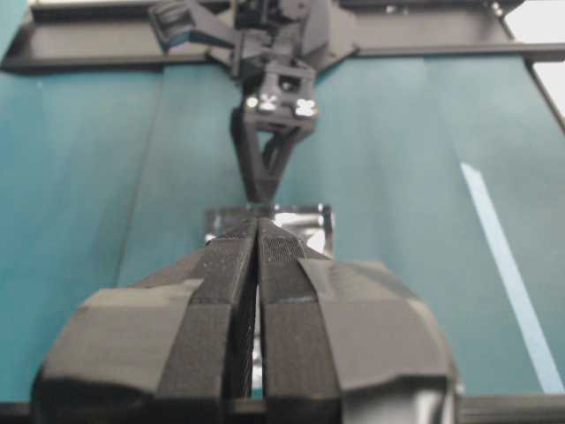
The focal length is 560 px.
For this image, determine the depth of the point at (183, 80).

0.733 m

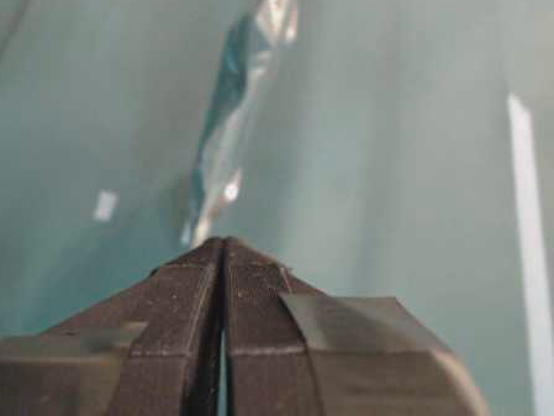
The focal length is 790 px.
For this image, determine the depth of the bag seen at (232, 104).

0.475 m

